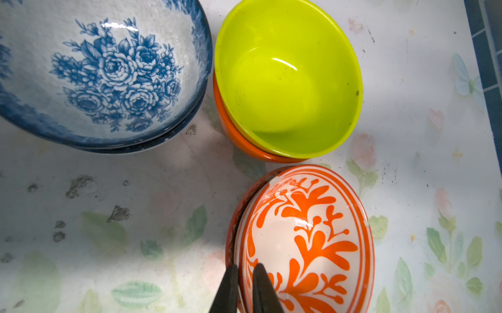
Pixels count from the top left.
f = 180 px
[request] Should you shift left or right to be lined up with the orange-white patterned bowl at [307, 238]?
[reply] Right
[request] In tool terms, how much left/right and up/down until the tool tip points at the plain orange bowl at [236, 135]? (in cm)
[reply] 1 centimeter to the left and 5 centimeters up
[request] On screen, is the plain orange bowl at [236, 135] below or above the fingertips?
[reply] Above
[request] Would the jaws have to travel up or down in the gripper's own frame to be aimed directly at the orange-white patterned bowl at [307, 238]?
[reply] Down
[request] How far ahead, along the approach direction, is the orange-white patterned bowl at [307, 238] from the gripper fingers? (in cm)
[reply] ~5 centimeters
